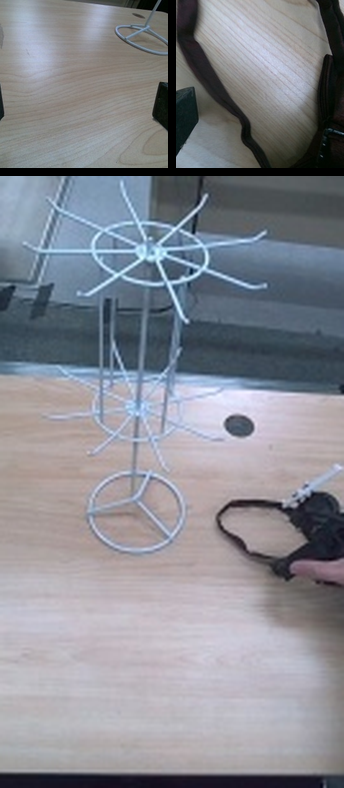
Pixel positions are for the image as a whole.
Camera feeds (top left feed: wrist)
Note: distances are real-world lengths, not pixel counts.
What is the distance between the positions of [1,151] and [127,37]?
12.66 inches

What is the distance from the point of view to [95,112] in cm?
17.0

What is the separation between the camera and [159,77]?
0.877 feet

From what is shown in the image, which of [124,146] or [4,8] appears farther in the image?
[4,8]

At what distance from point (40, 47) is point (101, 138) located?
0.541 ft

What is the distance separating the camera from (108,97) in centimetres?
19.3

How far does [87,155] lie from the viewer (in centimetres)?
13.0

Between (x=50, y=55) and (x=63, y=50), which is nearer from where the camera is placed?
(x=50, y=55)

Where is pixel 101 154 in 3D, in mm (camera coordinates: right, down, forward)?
(14, 61, 135)

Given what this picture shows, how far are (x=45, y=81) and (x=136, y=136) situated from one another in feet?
0.38

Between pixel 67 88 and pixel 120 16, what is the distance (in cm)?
39.3

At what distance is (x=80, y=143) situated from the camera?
0.14 meters

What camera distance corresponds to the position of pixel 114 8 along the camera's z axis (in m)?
0.56

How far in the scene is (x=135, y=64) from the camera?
0.28m

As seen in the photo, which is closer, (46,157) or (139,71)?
(46,157)

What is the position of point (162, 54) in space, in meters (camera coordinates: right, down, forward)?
(0.161, -0.062, 0.339)

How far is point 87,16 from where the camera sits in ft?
1.34

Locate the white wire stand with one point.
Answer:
(142, 38)
